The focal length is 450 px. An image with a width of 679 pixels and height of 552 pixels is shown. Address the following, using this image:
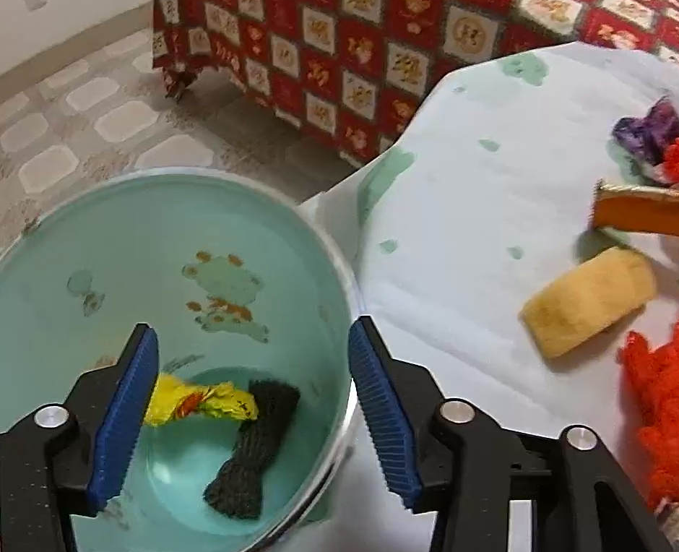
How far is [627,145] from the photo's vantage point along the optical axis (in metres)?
0.259

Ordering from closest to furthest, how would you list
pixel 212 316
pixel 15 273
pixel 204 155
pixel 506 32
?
pixel 15 273 < pixel 212 316 < pixel 506 32 < pixel 204 155

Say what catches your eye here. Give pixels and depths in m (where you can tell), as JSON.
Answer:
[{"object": "yellow sponge", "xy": [591, 301], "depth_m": 0.164}, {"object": "desk", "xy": [472, 251], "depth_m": 0.205}, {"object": "orange wrapper", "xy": [659, 218]}, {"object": "purple wrapper", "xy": [649, 128]}]

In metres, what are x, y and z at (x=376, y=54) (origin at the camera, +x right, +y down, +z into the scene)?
(0.073, -0.355, 0.665)

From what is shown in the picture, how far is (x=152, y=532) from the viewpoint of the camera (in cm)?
26.1

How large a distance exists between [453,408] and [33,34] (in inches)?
77.66

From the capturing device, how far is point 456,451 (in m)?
0.076

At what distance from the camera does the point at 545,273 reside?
0.658 feet

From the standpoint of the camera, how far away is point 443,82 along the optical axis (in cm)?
29.7

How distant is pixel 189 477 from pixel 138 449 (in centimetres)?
5.2

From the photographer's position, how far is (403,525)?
13.1 cm

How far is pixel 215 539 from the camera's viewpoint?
30.4 centimetres

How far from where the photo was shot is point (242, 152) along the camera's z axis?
1.138 meters

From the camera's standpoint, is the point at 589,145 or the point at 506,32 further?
the point at 506,32

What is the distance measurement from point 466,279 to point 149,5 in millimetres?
2050

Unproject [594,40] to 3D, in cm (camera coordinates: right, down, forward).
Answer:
(31.8, -25.5, 41.2)

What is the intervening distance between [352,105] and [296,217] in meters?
0.639
